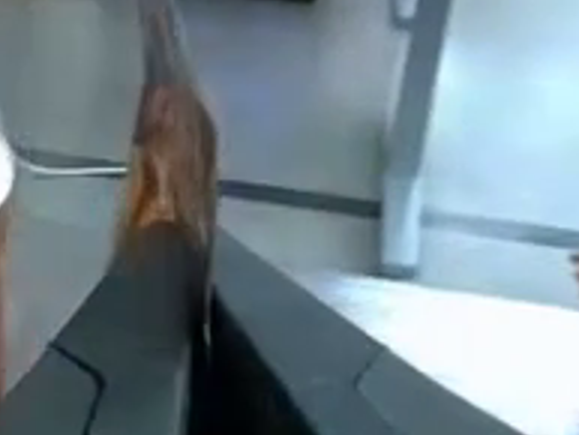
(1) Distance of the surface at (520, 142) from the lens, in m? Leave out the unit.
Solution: 2.527
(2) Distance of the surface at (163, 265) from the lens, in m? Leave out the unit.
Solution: 0.094
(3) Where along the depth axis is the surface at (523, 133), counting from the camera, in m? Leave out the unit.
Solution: 2.579
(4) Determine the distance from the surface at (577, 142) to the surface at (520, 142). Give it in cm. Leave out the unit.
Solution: 14.6
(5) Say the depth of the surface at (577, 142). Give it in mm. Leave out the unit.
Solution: 2565
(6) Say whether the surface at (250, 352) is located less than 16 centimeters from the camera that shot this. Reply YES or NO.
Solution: YES
